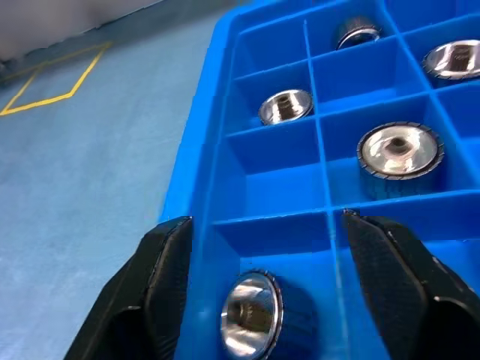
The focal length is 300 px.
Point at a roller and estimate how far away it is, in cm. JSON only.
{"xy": [255, 323], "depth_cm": 11.1}
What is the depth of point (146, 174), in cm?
24.3
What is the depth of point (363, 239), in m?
0.089
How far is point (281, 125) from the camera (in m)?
0.160
